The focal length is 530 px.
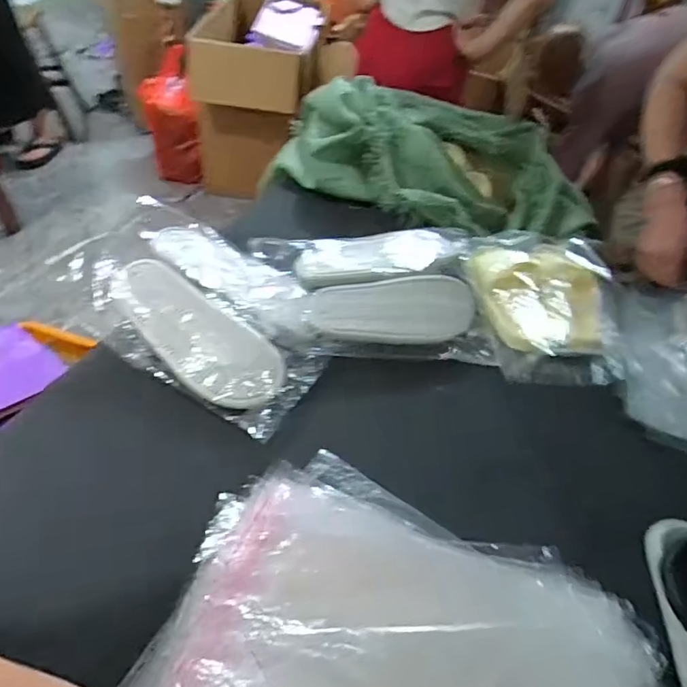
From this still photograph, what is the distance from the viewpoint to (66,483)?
69.0 cm

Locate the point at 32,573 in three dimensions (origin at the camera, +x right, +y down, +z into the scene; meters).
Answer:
(-0.381, 0.282, 0.646)

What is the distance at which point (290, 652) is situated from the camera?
0.483m

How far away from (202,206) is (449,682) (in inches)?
84.45

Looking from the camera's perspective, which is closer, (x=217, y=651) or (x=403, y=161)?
(x=217, y=651)

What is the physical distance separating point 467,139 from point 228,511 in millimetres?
1118

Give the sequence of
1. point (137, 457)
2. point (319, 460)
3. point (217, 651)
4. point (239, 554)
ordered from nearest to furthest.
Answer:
point (217, 651) → point (239, 554) → point (319, 460) → point (137, 457)

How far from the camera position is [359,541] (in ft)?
1.837

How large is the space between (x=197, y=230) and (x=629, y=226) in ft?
3.722

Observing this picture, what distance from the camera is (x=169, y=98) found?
243.4 centimetres

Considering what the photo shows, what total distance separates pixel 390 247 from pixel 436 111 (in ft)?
2.085

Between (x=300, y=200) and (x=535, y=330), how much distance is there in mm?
587

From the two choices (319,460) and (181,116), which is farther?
(181,116)

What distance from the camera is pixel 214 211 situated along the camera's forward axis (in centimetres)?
223.8

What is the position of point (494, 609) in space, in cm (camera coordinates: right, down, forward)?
(14.5, 25.6, 50.6)

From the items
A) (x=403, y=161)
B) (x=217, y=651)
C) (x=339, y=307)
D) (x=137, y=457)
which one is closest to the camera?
(x=217, y=651)

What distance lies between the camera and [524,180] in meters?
1.279

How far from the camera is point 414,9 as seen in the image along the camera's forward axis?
1529mm

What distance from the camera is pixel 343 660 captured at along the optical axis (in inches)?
18.74

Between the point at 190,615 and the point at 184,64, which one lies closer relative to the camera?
the point at 190,615

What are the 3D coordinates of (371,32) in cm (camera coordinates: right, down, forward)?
(8.7, -98.2, 166.3)

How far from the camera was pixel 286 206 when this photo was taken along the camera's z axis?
117.0 centimetres

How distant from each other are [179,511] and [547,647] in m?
0.488
